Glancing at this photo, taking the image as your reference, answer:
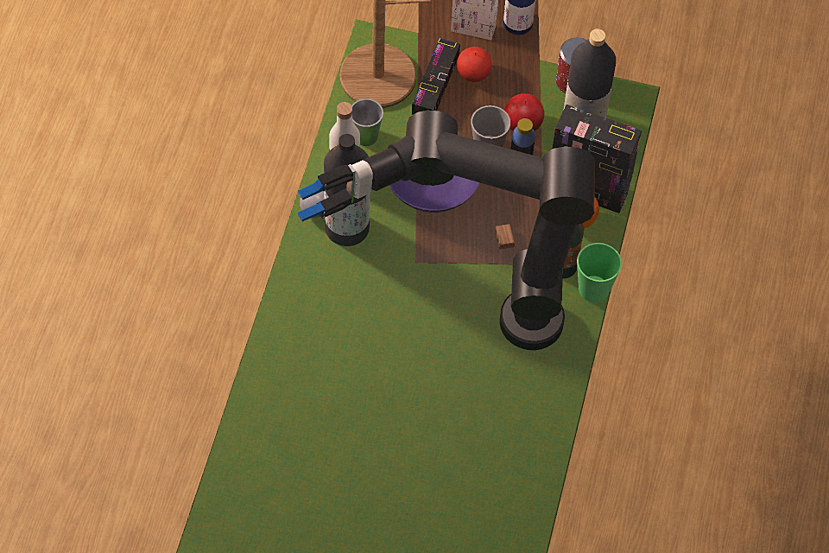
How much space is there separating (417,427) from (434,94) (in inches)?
28.96

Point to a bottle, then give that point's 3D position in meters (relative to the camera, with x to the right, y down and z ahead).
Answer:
(523, 136), at (0.217, -0.277, 4.251)

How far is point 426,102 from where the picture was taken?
4355 mm

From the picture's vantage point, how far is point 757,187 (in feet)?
17.526

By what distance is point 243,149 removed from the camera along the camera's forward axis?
211.00 inches

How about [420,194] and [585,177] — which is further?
[420,194]

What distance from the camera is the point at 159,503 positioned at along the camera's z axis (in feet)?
15.991

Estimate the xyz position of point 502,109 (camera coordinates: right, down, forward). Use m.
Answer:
(0.176, -0.335, 4.290)

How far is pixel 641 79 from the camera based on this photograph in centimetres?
549.7

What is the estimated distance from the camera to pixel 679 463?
4.956 meters

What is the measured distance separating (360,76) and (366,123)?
0.386ft

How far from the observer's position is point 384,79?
441.3cm

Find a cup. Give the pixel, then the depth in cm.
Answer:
(367, 120), 435.0 cm

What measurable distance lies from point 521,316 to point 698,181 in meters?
1.447

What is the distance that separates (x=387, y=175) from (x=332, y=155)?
0.658ft

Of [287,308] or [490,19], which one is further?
[490,19]

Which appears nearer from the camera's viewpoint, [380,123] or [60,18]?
[380,123]

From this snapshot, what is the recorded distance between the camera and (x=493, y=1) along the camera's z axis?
4.370m

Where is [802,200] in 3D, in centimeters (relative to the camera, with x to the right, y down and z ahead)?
(96.6, -18.8, 532.5)
